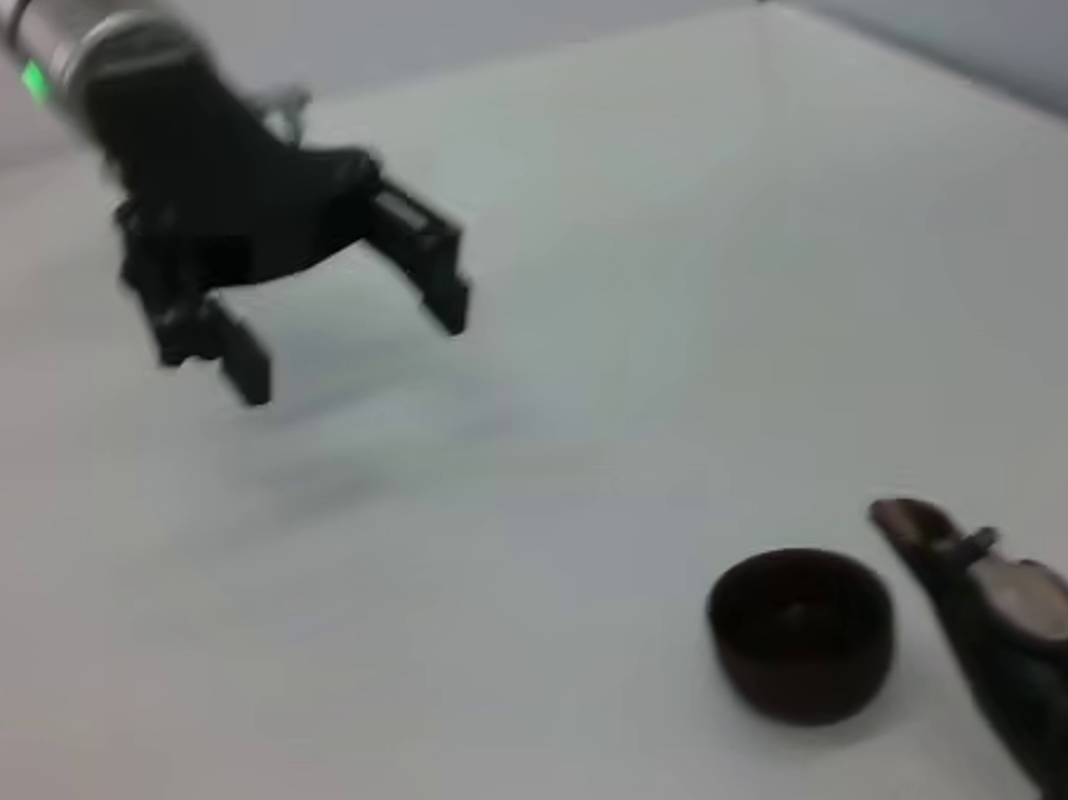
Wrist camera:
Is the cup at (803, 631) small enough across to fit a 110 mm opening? Yes
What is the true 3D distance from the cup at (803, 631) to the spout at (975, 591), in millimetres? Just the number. 131
